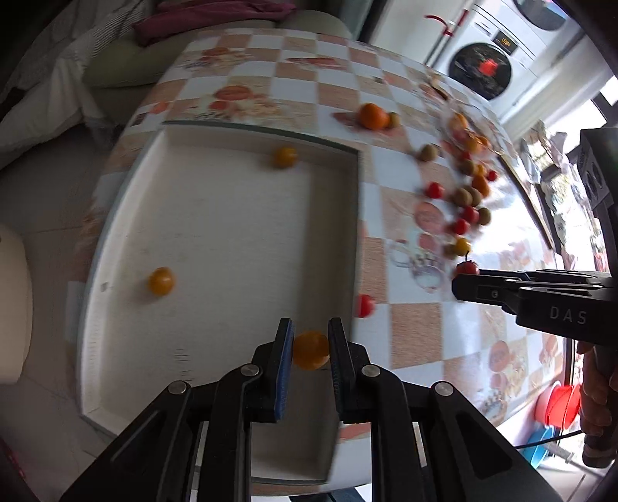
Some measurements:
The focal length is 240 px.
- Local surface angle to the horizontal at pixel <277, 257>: 2°
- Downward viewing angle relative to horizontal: 69°
